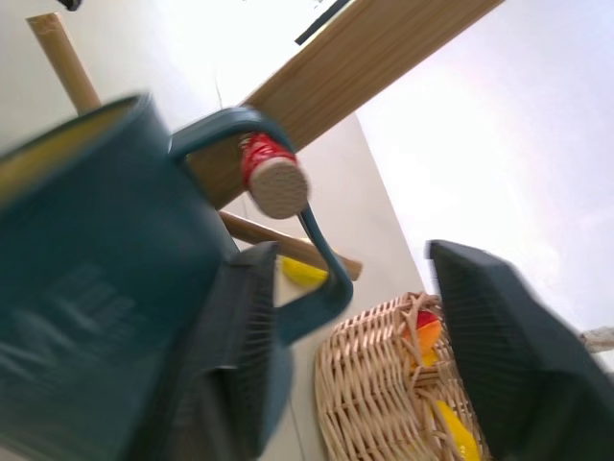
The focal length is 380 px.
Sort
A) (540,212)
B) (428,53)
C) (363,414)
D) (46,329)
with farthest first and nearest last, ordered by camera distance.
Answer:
(540,212) > (363,414) > (428,53) > (46,329)

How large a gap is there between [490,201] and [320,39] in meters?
0.651

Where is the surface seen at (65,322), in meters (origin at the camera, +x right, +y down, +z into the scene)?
(-0.045, 0.017, 0.071)

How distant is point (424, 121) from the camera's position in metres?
0.706

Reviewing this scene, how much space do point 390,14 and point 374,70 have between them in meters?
0.014

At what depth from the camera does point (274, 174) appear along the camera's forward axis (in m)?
0.091

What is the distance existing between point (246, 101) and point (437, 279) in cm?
7.5

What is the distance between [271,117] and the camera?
113 mm

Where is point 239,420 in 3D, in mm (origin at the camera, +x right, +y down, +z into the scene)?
(-11, 32, 64)

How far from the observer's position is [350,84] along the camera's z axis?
104 millimetres

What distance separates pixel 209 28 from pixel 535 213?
57.6cm

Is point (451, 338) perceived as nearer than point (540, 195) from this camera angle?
Yes

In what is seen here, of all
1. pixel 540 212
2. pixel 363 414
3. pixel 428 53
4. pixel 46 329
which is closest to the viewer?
pixel 46 329

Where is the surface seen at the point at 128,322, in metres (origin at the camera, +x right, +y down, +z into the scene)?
(-0.035, 0.019, 0.076)

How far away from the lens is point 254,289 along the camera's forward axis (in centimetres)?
7.4

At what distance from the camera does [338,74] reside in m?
0.103

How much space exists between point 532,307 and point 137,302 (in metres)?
0.075

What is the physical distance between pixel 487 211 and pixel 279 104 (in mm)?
644

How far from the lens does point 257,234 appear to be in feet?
0.449

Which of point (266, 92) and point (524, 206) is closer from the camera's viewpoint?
point (266, 92)

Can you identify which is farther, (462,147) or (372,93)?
(462,147)

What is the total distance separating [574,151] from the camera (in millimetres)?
584

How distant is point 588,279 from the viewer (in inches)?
22.54
